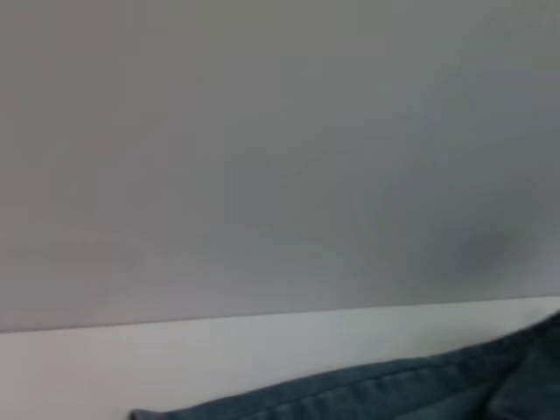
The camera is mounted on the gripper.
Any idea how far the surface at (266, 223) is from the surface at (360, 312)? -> About 136 mm, straight-line.
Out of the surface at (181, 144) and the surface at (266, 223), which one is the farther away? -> the surface at (266, 223)
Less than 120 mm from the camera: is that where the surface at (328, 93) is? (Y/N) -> N
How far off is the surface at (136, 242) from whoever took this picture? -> It's roughly 298 mm from the lens.
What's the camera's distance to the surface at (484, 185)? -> Estimated at 372 mm.
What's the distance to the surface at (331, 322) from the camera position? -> Roughly 395 mm.
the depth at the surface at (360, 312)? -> Roughly 414 mm.
